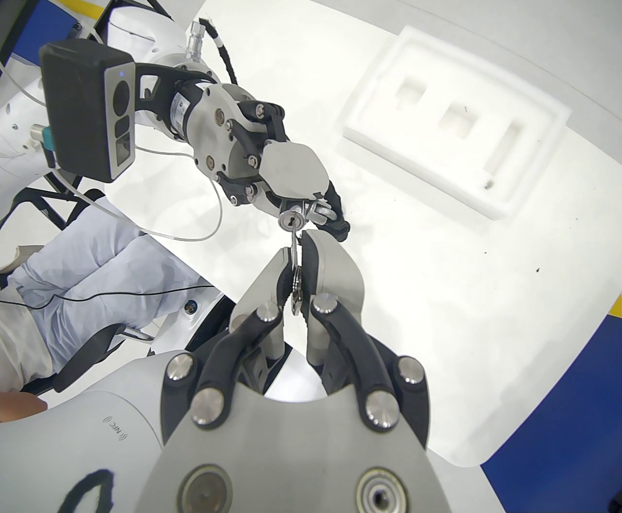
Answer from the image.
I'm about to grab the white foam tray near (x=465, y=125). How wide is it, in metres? Something like 0.209 m.
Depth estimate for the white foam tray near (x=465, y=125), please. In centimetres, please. It's about 35.6 cm away.
